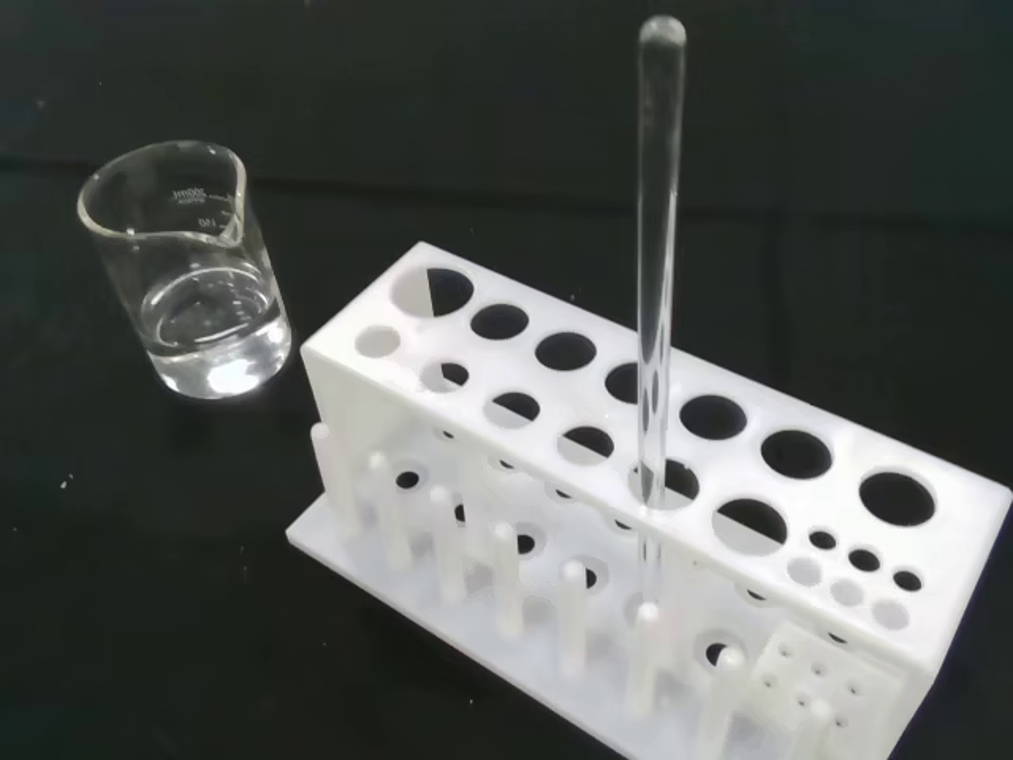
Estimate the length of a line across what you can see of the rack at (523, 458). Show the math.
Physical size ≈ 22.7 cm
Edges: (320, 414), (937, 673)
Size in the image = sqrt((937 - 320)^2 + (673 - 414)^2) = 669 px
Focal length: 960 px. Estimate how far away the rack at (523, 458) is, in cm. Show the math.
Distance from the camera = focal length * physical size / size in the image = 960 * 22.7 / 669 = 32.6 cm
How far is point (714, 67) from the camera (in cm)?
63.0
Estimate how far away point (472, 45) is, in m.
0.66
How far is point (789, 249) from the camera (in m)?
0.51
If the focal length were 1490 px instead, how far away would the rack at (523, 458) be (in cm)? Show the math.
Distance from the camera = focal length * physical size / size in the image = 1490 * 22.7 / 669 = 50.6 cm
